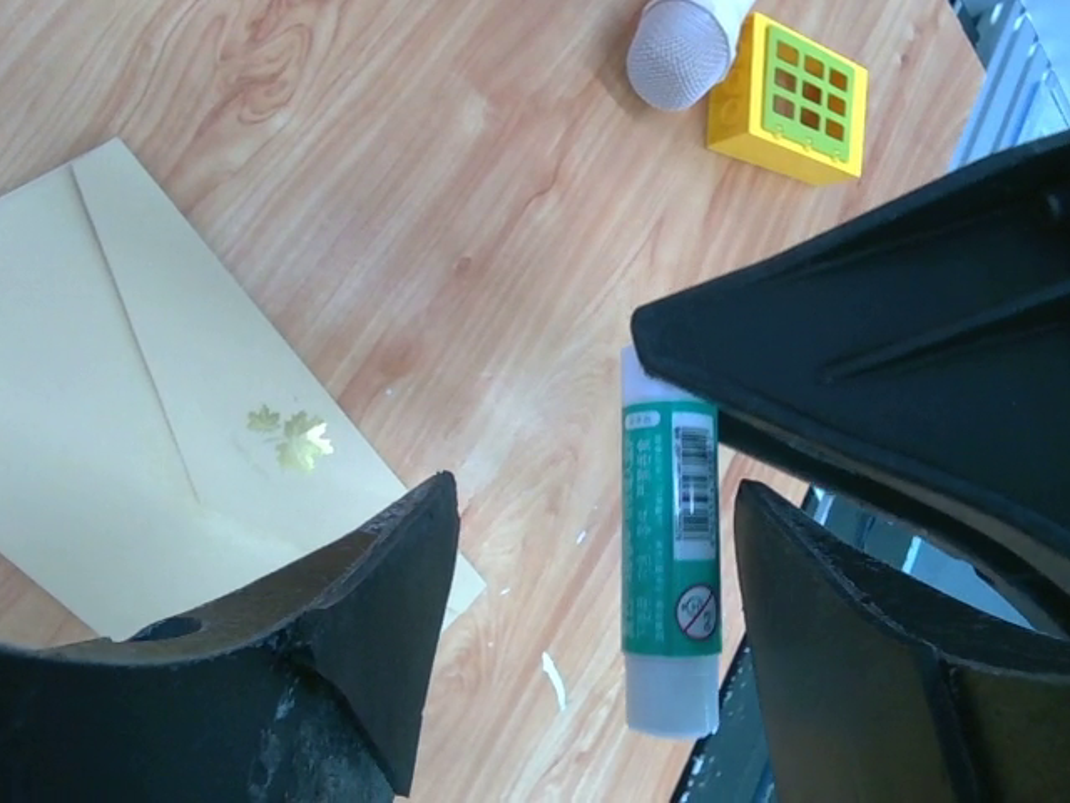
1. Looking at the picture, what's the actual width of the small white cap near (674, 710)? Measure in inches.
0.7 inches.
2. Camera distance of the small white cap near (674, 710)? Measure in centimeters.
13.0 centimeters.
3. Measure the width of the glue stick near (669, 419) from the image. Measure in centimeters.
1.8 centimeters.
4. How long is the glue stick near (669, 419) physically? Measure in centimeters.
6.4 centimeters.
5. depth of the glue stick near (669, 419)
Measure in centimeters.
13.8 centimeters.
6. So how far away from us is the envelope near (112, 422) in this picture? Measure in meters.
0.241 meters.
